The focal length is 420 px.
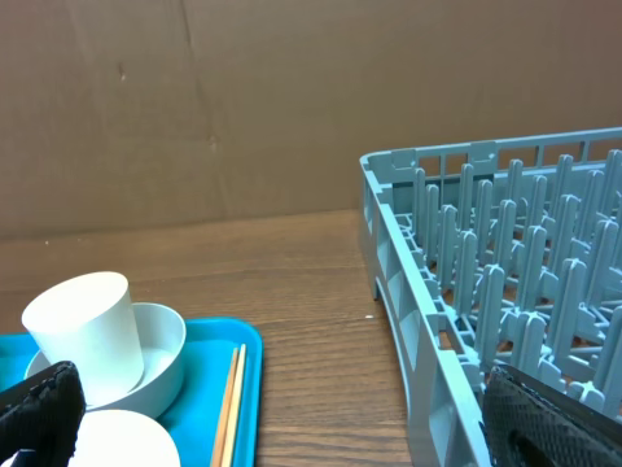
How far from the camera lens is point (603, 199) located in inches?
18.96

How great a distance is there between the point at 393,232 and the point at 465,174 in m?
0.226

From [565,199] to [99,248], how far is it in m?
0.570

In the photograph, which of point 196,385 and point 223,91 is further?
point 223,91

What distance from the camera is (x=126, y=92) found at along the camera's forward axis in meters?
0.547

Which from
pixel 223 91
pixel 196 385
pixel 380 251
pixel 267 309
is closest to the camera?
pixel 196 385

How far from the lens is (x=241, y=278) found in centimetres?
48.3

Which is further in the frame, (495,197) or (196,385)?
(495,197)

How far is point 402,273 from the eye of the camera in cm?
30.3

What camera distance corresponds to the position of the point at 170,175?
600 mm

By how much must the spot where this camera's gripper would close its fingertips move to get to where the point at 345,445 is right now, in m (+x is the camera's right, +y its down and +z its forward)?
(0.030, 0.107, 0.188)

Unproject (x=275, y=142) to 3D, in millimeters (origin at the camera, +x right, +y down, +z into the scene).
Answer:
(-50, -127, 581)

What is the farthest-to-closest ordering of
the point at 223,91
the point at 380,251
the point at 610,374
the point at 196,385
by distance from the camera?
the point at 223,91 > the point at 380,251 > the point at 196,385 > the point at 610,374

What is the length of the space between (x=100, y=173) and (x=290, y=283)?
349 millimetres

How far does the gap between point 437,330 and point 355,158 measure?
1.301 ft

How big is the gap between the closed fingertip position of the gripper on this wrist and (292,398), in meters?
0.244

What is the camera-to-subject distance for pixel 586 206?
46.5cm

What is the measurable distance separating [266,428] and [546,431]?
0.256m

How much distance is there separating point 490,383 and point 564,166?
0.453 meters

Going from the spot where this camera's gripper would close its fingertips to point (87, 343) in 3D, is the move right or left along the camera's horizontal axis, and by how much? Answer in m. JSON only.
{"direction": "left", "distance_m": 0.148}

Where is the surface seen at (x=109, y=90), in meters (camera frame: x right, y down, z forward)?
(-0.271, -0.193, 0.545)

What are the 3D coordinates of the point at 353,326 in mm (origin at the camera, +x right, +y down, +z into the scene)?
(38, 85, 390)

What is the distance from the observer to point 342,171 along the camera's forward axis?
0.601 metres

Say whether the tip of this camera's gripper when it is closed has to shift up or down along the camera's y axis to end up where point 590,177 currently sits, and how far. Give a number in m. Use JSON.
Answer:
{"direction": "up", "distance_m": 0.094}

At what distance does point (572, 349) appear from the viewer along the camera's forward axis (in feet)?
1.061

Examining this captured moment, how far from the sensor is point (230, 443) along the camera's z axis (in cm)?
27.7

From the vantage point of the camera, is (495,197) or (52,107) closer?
(495,197)
